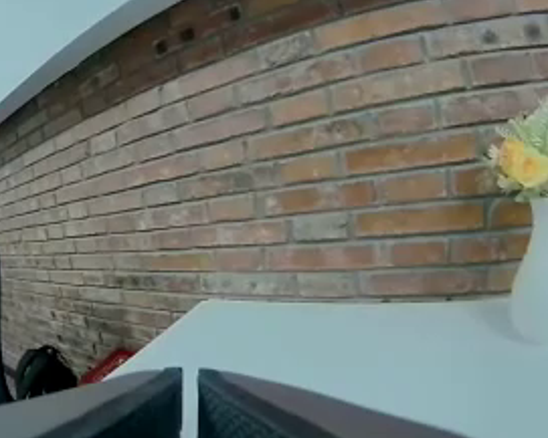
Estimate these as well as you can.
Which one's nearer, point (45, 269) or point (367, 210)? Answer: point (367, 210)
Which one's nearer, point (19, 338) or point (288, 249)? Answer: point (288, 249)
Which one's nearer, point (65, 9) or point (51, 327)? Answer: point (65, 9)
depth of point (104, 29)
Use mm. No need to be exact. Don't use digits. Answer: five hundred fifty-nine millimetres
If you stretched a string from point (65, 9) straight to point (367, 210), how long would it be, in mm? No need to be exact. Don't use digits. Answer: eight hundred thirty-four millimetres
Can you estimate how far point (51, 327) is from point (19, 338), in mm? No need to be exact. Don't use digits. Answer: four hundred ninety-three millimetres
